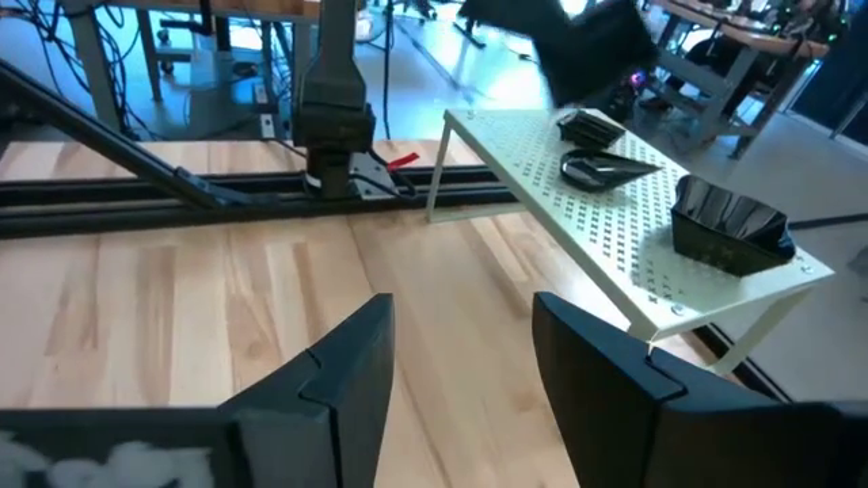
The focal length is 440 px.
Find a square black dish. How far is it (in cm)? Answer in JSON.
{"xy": [737, 244], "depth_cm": 32.1}
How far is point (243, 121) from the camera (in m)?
2.128
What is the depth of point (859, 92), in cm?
384.7
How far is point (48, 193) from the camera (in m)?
0.455
